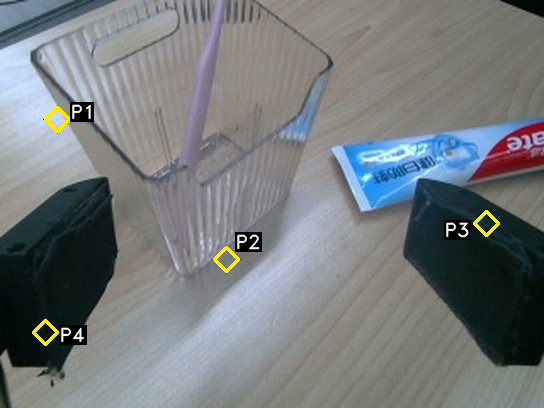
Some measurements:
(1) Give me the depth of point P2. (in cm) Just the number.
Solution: 23.2
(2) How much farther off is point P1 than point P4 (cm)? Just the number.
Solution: 22.1
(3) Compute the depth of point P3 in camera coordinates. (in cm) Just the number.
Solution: 7.6
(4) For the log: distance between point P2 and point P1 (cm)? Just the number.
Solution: 18.6
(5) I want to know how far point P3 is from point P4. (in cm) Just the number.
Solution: 8.6
